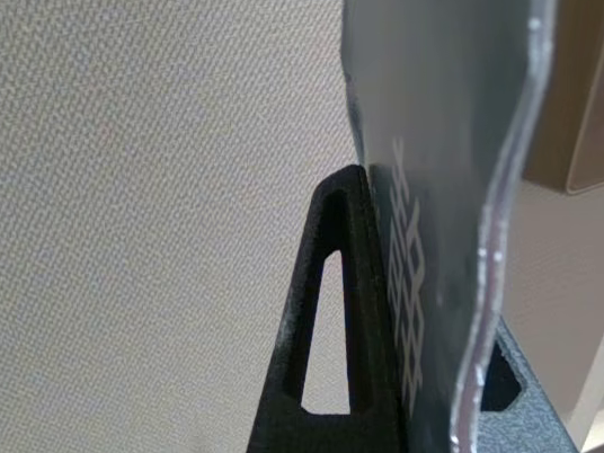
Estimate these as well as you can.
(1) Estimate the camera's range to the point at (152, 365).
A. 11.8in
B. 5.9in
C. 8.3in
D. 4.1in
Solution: C.
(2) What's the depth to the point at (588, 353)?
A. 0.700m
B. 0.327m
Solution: B.
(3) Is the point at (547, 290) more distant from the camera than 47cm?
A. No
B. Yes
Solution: A.
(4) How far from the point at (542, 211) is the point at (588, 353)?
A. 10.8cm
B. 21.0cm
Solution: A.
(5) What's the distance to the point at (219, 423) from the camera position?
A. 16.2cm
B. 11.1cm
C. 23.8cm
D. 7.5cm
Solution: C.
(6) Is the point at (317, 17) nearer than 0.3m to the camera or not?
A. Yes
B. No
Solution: A.
